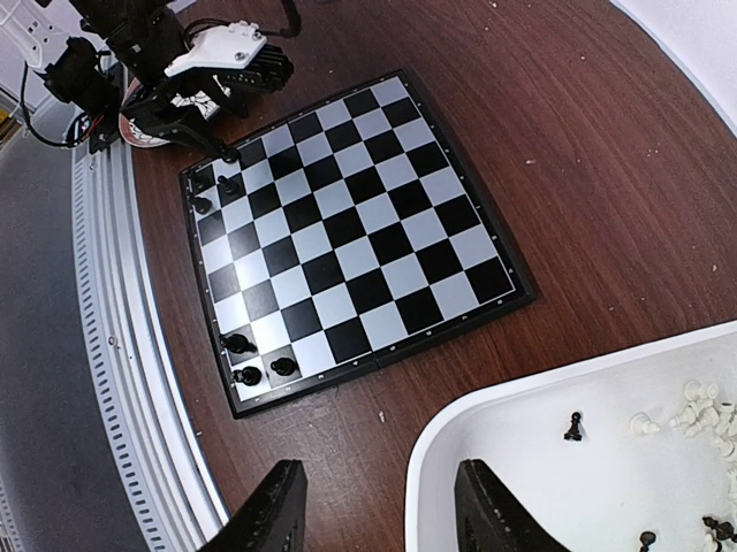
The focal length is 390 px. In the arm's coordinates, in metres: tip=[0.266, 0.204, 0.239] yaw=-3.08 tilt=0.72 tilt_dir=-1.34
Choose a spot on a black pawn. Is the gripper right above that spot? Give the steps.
Black pawn: at (574, 434)
Spot straight below the gripper: (421, 417)
Offset right in the image ≈ 0.129 m
Offset up in the image ≈ -0.023 m
Image right, in the arm's axes = (cos(yaw), sin(yaw)) = (cos(-3.08), sin(-3.08)) = (-0.998, -0.062)
Image up, in the arm's axes = (-sin(yaw), cos(yaw)) = (0.062, -0.998)
Move = offset right · image right + offset up · image up = 0.129 · (-0.998, -0.062) + (-0.023) · (0.062, -0.998) = (-0.130, 0.015) m
Target = tip + move = (0.266, 0.204) + (-0.130, 0.015) = (0.136, 0.219) m
Length of the move = √((-0.130)² + 0.015²) = 0.131 m
Lined up (within 0.02 m)? 0.131 ≥ 0.02, so no
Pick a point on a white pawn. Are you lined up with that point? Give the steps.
White pawn: at (640, 424)
Spot straight below the gripper: (421, 417)
Offset right in the image ≈ 0.195 m
Offset up in the image ≈ -0.025 m
Image right, in the arm's axes = (cos(yaw), sin(yaw)) = (cos(-3.08), sin(-3.08)) = (-0.998, -0.062)
Image up, in the arm's axes = (-sin(yaw), cos(yaw)) = (0.062, -0.998)
Move = offset right · image right + offset up · image up = 0.195 · (-0.998, -0.062) + (-0.025) · (0.062, -0.998) = (-0.196, 0.013) m
Target = tip + move = (0.266, 0.204) + (-0.196, 0.013) = (0.070, 0.217) m
Length of the move = √((-0.196)² + 0.013²) = 0.196 m
Lined up (within 0.02 m)? 0.196 ≥ 0.02, so no
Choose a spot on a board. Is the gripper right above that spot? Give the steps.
Board: at (354, 247)
Spot straight below the gripper: (421, 417)
Offset right in the image ≈ -0.052 m
Offset up in the image ≈ 0.145 m
Image right, in the arm's axes = (cos(yaw), sin(yaw)) = (cos(-3.08), sin(-3.08)) = (-0.998, -0.062)
Image up, in the arm's axes = (-sin(yaw), cos(yaw)) = (0.062, -0.998)
Move = offset right · image right + offset up · image up = -0.052 · (-0.998, -0.062) + 0.145 · (0.062, -0.998) = (0.061, -0.141) m
Target = tip + move = (0.266, 0.204) + (0.061, -0.141) = (0.327, 0.063) m
Length of the move = √(0.061² + (-0.141)²) = 0.154 m
Lined up (within 0.02 m)? 0.154 ≥ 0.02, so no
